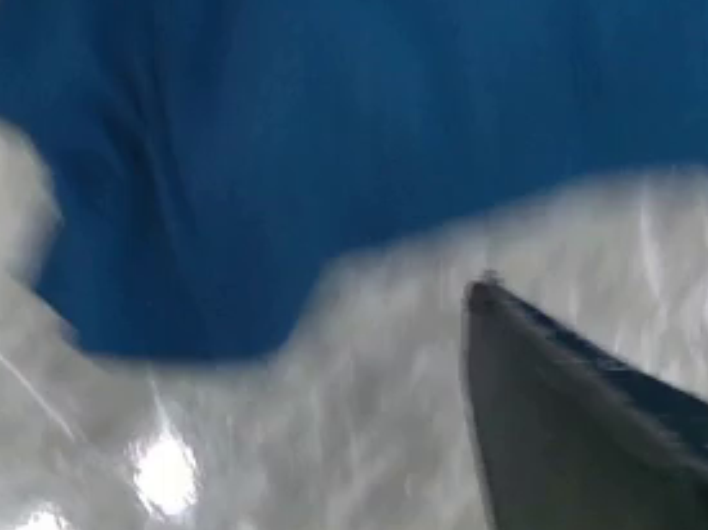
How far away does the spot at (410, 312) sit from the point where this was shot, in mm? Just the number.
381

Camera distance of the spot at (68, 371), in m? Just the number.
0.344

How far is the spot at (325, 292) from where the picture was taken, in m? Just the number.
0.370

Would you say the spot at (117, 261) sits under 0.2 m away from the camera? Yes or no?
No.

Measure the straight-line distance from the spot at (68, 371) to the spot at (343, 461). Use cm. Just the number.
10.5

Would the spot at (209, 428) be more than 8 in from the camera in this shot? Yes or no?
Yes.

